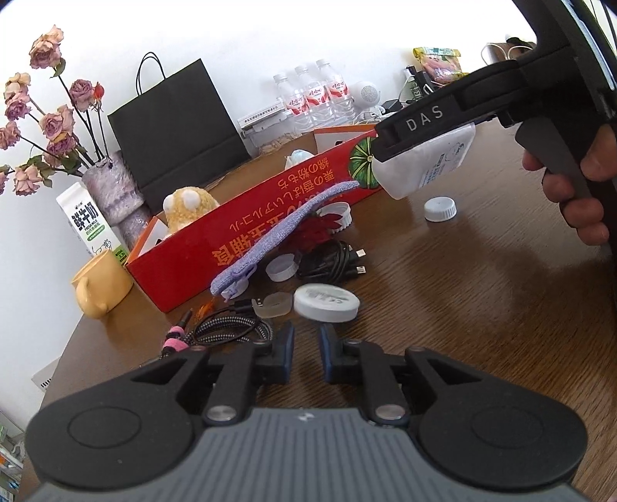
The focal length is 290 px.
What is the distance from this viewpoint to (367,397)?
66 mm

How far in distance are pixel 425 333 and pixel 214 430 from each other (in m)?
0.129

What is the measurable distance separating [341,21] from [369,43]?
0.112 m

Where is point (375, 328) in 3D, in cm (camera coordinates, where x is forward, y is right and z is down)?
(16.7, 4.1, 4.2)

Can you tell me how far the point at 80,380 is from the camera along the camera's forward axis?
24.6 cm

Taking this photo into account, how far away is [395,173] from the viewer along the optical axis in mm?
214

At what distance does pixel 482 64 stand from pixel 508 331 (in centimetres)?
120.8

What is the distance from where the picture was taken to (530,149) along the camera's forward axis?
0.114m

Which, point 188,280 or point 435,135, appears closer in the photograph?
point 435,135

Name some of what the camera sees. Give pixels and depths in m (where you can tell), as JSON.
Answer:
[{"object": "wooden table", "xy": [463, 290], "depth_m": 0.159}, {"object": "braided cable", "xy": [231, 328]}, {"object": "red cardboard box", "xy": [247, 232], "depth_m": 0.290}, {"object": "round white lid", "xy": [326, 303], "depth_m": 0.160}]

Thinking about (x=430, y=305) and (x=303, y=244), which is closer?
(x=430, y=305)

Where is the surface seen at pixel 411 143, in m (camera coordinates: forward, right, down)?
(0.133, 0.053, -0.059)

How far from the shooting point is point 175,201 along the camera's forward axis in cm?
30.4

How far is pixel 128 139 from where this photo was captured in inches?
20.18

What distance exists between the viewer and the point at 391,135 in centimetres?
13.8

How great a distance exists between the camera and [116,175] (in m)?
0.525

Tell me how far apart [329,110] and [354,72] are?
17.3cm

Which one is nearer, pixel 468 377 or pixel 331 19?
pixel 468 377
